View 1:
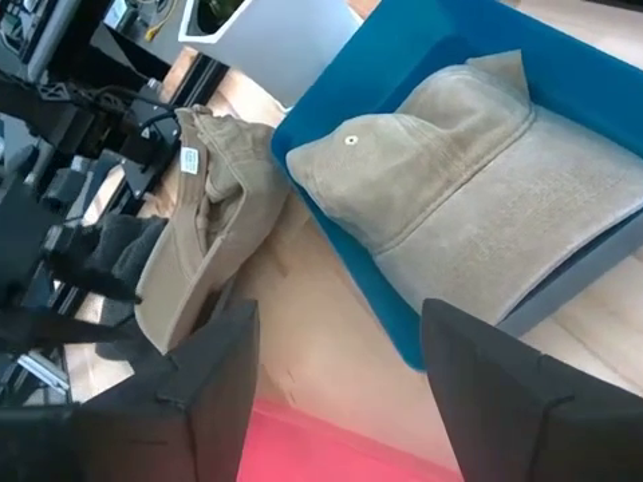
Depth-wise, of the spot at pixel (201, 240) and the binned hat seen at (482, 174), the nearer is the binned hat seen at (482, 174).
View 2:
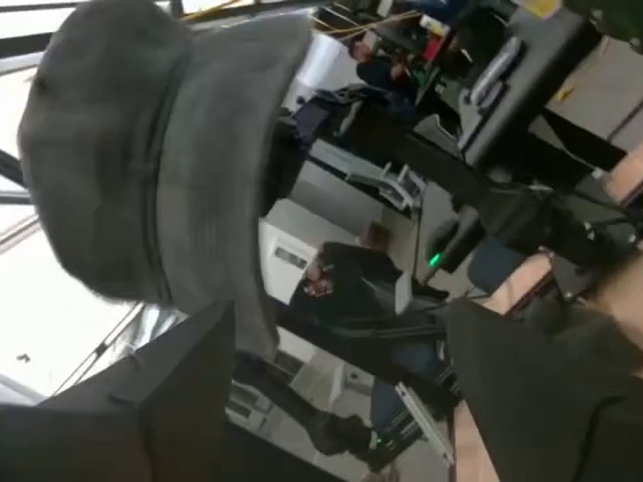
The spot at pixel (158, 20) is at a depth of 24.1 cm.
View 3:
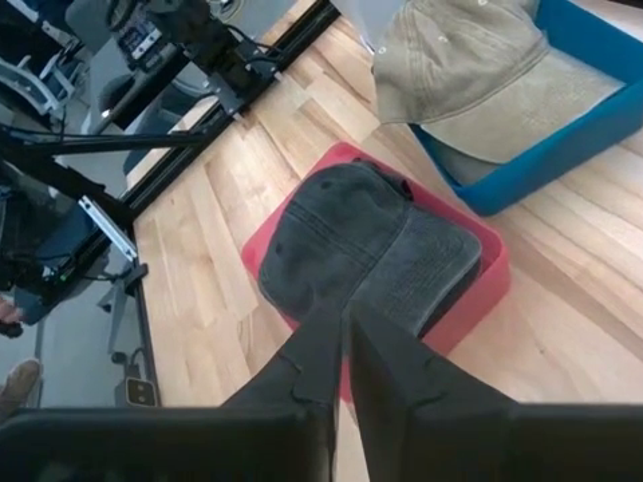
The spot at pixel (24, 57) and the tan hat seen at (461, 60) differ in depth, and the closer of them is the tan hat seen at (461, 60).
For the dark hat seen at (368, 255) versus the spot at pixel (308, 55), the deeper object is the spot at pixel (308, 55).
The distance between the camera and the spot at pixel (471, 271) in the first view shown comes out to 23.3 cm.
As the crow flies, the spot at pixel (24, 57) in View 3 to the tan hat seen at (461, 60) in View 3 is 445.7 cm.
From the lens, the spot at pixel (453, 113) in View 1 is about 25.9 cm away.
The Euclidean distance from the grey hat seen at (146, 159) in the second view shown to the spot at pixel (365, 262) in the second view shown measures 189.1 cm.
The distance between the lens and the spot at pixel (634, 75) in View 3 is 37.0 cm.
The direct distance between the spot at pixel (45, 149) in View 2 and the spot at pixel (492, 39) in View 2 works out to 120.9 cm.
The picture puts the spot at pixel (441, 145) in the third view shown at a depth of 44.2 cm.
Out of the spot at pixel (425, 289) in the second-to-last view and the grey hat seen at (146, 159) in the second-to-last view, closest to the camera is the grey hat seen at (146, 159) in the second-to-last view.
